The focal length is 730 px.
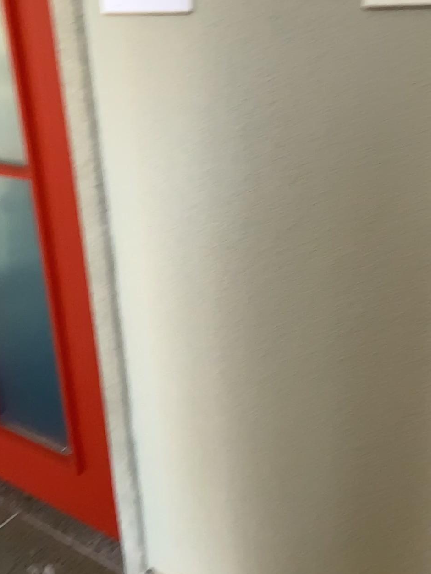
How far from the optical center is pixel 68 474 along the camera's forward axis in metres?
2.17

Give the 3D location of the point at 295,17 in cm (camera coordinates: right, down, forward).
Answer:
(13, -44, 116)

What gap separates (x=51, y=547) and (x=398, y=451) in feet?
4.09

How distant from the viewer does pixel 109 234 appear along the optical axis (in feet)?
5.21

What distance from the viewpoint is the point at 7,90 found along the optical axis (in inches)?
125

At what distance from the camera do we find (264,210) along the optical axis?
1343mm

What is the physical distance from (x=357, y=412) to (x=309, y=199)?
0.42 metres

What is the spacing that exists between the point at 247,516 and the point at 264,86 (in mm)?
966

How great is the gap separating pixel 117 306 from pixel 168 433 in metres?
0.33

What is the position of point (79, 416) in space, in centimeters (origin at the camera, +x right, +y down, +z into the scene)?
(-37, 35, 201)

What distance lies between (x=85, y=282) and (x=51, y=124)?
38 centimetres

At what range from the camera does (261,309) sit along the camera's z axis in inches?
56.6

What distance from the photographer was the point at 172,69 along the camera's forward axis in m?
1.34

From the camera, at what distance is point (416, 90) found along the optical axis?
43.3 inches

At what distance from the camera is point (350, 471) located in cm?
147

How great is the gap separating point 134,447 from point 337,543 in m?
0.54

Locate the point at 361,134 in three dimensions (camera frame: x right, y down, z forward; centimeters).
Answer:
(24, -25, 118)

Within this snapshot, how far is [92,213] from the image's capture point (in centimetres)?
157
